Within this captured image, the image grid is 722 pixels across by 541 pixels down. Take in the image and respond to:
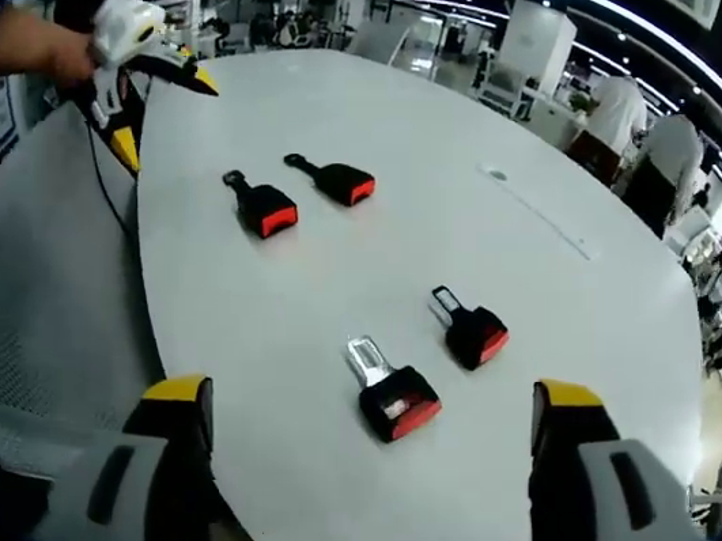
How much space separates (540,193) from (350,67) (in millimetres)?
1016

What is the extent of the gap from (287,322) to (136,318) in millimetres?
159

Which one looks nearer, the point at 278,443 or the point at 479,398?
the point at 278,443

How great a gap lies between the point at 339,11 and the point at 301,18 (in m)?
0.684

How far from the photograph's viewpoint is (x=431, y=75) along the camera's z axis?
12.666ft

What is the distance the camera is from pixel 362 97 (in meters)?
0.716

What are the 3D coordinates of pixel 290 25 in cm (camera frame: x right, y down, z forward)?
(-124.5, -430.7, 357.8)

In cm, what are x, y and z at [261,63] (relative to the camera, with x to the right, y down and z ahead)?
(-44.4, -92.1, 98.3)

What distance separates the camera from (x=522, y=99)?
2.379 m

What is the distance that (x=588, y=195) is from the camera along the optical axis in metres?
0.599

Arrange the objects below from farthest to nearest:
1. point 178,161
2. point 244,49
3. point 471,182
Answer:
point 244,49 → point 471,182 → point 178,161

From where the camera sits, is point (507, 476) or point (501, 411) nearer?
point (507, 476)

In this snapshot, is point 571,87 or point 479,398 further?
point 571,87

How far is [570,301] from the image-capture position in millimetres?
316

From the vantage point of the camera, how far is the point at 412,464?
17.9 cm

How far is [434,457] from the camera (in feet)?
0.603

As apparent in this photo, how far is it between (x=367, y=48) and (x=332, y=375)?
1.834 m

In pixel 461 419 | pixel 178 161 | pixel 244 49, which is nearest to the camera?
pixel 461 419

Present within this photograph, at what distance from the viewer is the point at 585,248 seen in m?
0.412

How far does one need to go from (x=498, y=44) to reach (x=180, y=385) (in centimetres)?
557.8

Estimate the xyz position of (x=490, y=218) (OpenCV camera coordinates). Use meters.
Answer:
(0.197, -0.078, 0.403)

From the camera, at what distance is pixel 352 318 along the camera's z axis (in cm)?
25.7

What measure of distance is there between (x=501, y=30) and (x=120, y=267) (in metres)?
5.725
